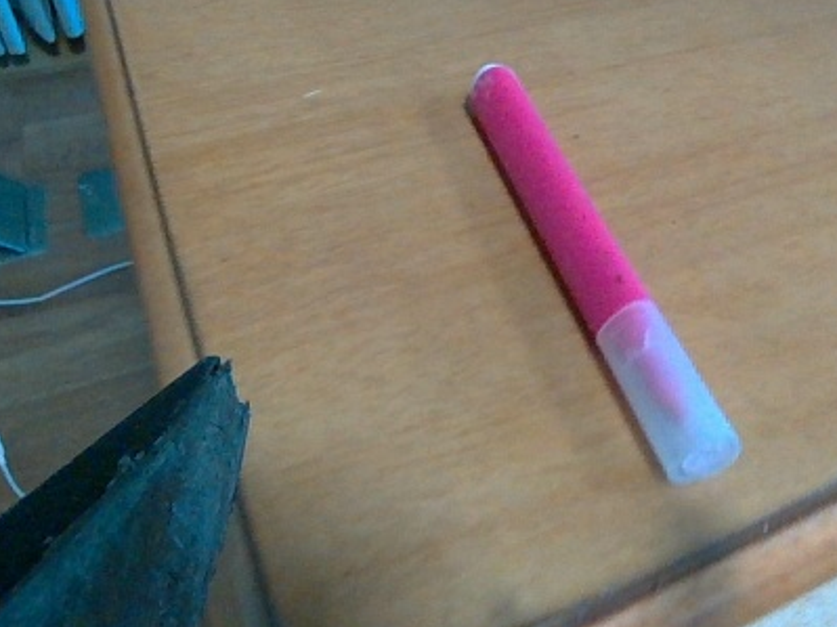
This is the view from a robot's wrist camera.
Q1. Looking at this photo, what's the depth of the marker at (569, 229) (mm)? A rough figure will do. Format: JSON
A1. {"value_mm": 199}

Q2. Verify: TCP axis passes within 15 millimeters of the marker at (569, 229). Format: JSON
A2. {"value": false}

